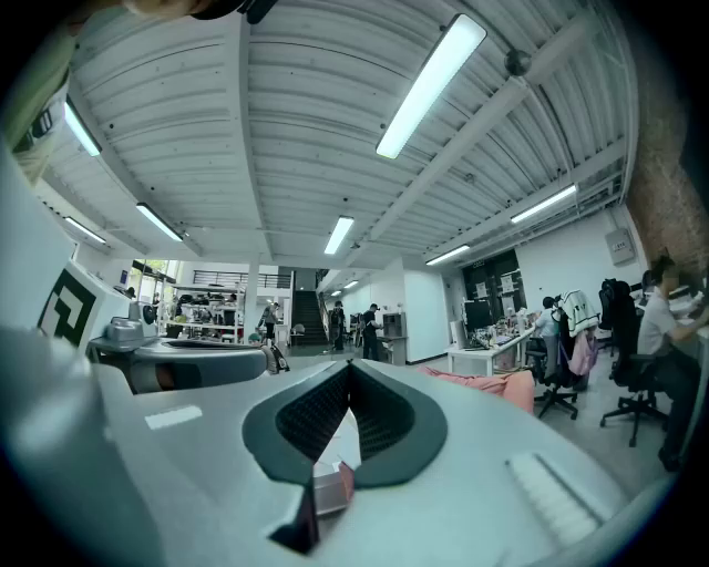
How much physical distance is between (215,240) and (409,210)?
4.03 m

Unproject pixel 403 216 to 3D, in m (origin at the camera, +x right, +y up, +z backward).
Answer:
(0.902, 1.044, -2.694)

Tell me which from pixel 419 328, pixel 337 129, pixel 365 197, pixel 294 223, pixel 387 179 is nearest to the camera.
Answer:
pixel 337 129

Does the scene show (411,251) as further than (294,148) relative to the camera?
Yes

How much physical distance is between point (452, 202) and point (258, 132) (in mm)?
2715

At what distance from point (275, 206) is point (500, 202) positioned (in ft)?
11.92

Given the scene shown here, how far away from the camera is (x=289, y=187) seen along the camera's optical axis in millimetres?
1980

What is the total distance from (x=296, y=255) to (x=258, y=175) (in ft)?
8.40

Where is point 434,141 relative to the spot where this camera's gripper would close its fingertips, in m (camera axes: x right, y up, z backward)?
(0.877, 1.468, -1.242)

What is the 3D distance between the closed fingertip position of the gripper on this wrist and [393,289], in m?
4.43

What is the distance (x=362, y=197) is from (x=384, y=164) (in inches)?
24.63

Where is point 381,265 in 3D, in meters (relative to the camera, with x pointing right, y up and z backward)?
(0.888, 0.365, -4.762)

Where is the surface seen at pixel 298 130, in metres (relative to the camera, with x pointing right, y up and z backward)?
(-0.490, 1.395, -1.247)

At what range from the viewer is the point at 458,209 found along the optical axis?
2441mm

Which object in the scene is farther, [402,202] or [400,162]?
[402,202]

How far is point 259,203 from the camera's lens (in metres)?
2.13

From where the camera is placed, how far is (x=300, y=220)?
2.74 metres

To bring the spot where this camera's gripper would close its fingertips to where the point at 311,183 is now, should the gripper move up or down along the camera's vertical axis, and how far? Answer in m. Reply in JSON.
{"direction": "up", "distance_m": 1.254}

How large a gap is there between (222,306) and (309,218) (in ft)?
8.49

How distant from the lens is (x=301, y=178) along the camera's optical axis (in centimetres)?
186.0

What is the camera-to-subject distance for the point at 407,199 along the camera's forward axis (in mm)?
2078

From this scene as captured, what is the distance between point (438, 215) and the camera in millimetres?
2639

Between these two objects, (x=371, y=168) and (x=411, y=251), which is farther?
(x=411, y=251)

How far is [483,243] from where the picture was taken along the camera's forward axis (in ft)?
10.67

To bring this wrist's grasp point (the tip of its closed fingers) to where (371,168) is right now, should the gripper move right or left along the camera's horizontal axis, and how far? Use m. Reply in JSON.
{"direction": "right", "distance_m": 0.253}

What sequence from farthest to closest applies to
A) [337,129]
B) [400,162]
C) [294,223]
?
[294,223], [400,162], [337,129]

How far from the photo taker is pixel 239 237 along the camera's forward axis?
10.315 ft
